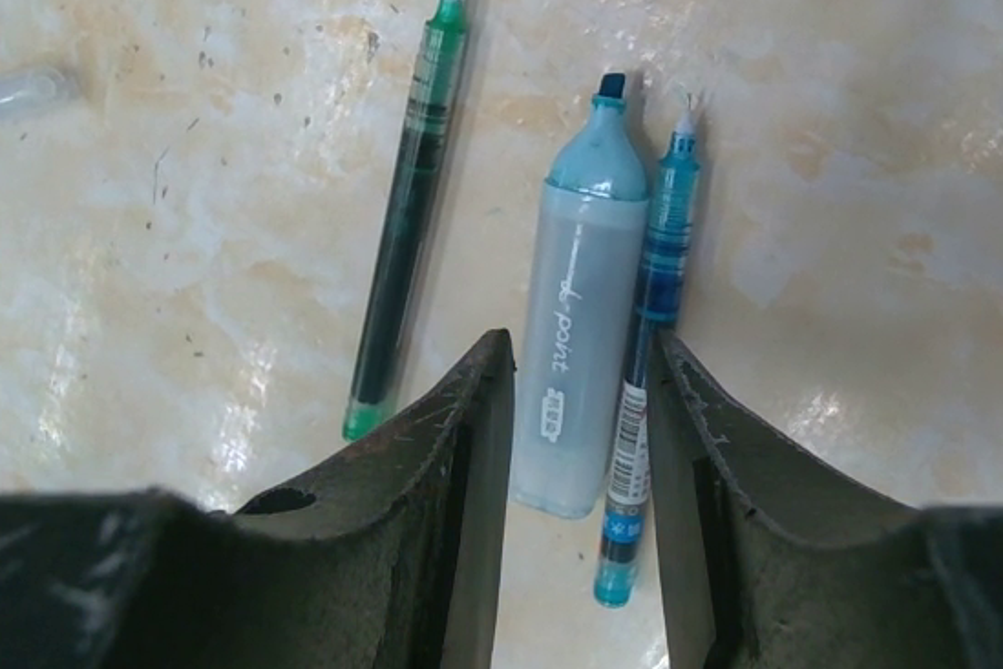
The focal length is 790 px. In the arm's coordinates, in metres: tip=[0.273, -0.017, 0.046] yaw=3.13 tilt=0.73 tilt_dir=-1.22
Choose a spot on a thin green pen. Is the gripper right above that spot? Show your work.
Thin green pen: pixel (443, 52)
Going straight down, the gripper lands at: (613, 316)
Gap right in the picture ≈ -0.042 m
Gap up in the picture ≈ 0.056 m
Picture right, in the arm's axes = (cos(yaw), sin(yaw)) = (cos(3.13), sin(3.13)) = (-1.000, 0.012)
Picture up, in the arm's axes = (-sin(yaw), cos(yaw)) = (-0.012, -1.000)
Move = gap right × picture right + gap up × picture up = -0.042 × (-1.000, 0.012) + 0.056 × (-0.012, -1.000) = (0.041, -0.057) m
New position = tip + move = (0.273, -0.017) + (0.041, -0.057) = (0.314, -0.074) m
Length of the move = √(0.041² + (-0.057)²) = 0.070 m
Lined up (within 0.02 m)? 0.070 ≥ 0.02, so no
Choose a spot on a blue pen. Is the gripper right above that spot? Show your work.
Blue pen: pixel (662, 265)
Going straight down, the gripper lands at: (613, 316)
Gap right in the picture ≈ 0.010 m
Gap up in the picture ≈ 0.011 m
Picture right, in the arm's axes = (cos(yaw), sin(yaw)) = (cos(3.13), sin(3.13)) = (-1.000, 0.012)
Picture up, in the arm's axes = (-sin(yaw), cos(yaw)) = (-0.012, -1.000)
Move = gap right × picture right + gap up × picture up = 0.010 × (-1.000, 0.012) + 0.011 × (-0.012, -1.000) = (-0.010, -0.011) m
New position = tip + move = (0.273, -0.017) + (-0.010, -0.011) = (0.263, -0.028) m
Length of the move = √((-0.010)² + (-0.011)²) = 0.015 m
Lined up (within 0.02 m)? 0.015 < 0.02, so yes
